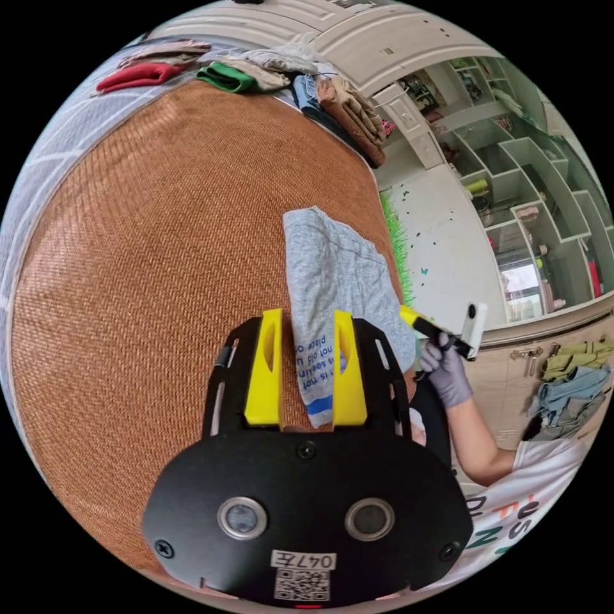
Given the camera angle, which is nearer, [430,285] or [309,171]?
[309,171]

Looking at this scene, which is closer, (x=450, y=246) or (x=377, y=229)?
(x=377, y=229)

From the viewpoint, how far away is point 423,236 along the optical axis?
6.594ft

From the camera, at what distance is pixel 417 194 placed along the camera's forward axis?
6.595ft

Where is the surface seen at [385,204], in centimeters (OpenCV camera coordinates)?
(123.4, -171.1, 241.6)

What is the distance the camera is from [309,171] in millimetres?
495

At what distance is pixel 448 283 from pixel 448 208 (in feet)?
3.40

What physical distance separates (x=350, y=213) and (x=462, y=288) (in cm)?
193.4

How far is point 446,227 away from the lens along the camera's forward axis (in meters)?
1.75

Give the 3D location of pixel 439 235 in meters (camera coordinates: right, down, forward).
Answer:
(1.693, -0.991, 1.835)

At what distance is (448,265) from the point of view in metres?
1.77

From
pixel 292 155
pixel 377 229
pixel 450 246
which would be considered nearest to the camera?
pixel 292 155

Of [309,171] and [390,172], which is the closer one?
[309,171]

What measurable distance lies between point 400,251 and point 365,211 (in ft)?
6.46

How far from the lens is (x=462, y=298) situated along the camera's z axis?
162.9 cm

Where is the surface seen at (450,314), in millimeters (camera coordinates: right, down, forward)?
(1672, 27, 1734)

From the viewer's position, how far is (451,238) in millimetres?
1709

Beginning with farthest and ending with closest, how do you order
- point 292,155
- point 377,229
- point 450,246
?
1. point 450,246
2. point 377,229
3. point 292,155

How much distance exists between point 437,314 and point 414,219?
1364 mm

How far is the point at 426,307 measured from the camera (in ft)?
6.51

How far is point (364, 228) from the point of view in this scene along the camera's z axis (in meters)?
0.64

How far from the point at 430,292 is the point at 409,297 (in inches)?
11.43

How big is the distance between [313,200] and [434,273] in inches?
84.29
